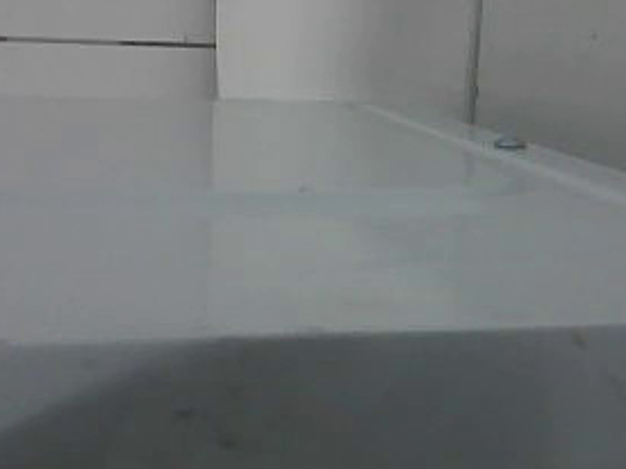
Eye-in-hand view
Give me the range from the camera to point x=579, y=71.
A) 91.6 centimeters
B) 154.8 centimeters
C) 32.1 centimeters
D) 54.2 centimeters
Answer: C)
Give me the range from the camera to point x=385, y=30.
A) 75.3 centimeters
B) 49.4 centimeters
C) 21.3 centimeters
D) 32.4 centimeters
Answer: B)
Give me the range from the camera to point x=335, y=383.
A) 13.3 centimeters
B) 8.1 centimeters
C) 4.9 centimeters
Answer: A)
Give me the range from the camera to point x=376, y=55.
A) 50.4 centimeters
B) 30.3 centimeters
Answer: A)
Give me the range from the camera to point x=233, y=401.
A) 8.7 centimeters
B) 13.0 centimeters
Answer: B)
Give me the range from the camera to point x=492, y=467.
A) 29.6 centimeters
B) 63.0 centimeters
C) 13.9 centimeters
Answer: C)
